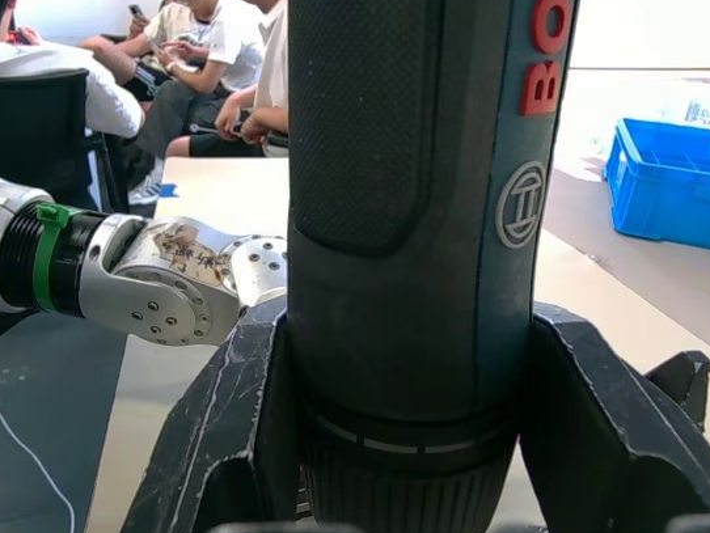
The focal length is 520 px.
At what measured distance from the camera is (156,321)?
0.24 m

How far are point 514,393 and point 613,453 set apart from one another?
0.062 ft

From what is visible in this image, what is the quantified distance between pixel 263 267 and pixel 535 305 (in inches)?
6.53

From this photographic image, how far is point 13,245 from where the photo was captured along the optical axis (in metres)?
0.23

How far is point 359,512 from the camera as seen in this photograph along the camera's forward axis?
81 millimetres

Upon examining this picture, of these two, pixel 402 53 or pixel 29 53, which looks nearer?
pixel 402 53

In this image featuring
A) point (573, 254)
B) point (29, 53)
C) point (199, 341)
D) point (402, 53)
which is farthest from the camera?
point (29, 53)

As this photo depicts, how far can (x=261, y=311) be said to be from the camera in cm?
8.3

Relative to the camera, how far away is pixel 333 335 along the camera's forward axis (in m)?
0.07

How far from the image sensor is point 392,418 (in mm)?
70

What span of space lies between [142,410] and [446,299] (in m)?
0.28

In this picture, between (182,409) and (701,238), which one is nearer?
(182,409)

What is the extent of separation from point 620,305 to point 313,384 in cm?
40.5

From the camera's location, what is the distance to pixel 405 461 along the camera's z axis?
2.87 inches

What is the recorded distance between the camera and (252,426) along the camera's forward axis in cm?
6.1

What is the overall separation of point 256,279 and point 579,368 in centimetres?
17.8

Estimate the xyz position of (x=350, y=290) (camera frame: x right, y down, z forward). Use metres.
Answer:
(-0.001, 0.003, 0.065)

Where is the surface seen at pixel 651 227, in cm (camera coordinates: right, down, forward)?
(31.4, -4.1, 53.5)

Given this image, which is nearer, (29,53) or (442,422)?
(442,422)

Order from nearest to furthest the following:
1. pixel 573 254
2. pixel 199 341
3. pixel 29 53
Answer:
pixel 199 341 → pixel 573 254 → pixel 29 53

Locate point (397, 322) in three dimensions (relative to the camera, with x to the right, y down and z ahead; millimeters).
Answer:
(5, 7, 64)

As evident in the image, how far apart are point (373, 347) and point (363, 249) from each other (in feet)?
0.04

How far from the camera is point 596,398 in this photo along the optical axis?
61 mm
